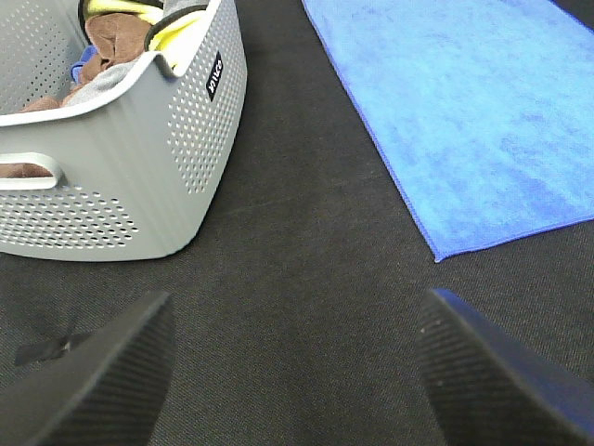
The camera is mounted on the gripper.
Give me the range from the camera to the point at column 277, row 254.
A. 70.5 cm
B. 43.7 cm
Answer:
B
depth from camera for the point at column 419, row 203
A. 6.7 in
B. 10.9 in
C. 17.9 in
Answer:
C
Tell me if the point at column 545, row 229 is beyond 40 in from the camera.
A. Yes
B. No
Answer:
B
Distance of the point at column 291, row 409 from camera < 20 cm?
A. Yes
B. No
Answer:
B
